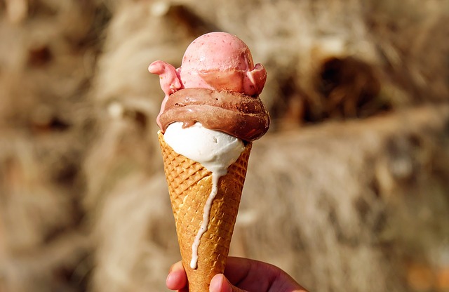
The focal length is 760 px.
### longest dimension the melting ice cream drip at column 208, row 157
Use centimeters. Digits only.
8.7

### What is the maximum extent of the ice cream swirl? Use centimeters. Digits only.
6.3

